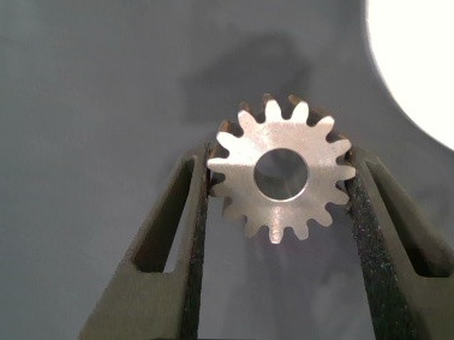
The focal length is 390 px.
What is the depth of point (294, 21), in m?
0.178
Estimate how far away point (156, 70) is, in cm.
18.2
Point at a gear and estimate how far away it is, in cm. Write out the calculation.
Position in the image: (258, 135)
Edges: (245, 232), (314, 111)
Size in pixels = sqrt((314 - 245)^2 + (232 - 111)^2) = 139 px
Physical size ≈ 4.0 cm
Distance from the camera = focal length * physical size / size in pixels = 390 * 4.0 / 139 = 11.2 cm
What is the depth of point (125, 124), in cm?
18.7
